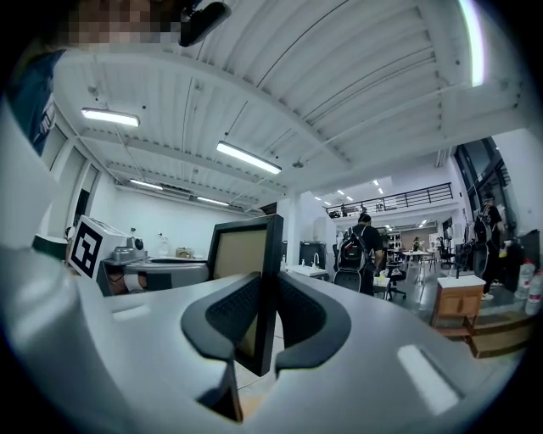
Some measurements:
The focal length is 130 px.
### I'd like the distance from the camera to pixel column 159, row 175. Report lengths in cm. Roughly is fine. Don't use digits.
three hundred thirty-one centimetres

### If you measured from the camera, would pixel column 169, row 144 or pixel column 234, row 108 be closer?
pixel column 234, row 108

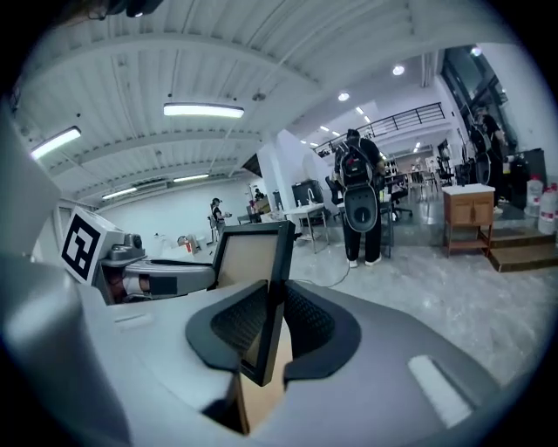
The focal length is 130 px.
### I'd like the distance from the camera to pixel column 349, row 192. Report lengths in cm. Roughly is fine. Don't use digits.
one hundred twenty-seven centimetres

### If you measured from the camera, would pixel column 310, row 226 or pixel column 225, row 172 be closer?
pixel column 310, row 226

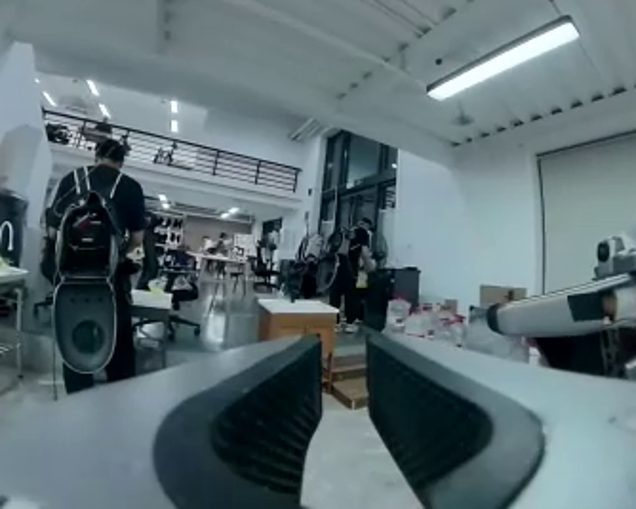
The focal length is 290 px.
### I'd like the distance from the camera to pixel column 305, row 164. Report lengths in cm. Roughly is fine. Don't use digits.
five hundred eleven centimetres

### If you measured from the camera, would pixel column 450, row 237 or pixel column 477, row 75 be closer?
pixel column 477, row 75

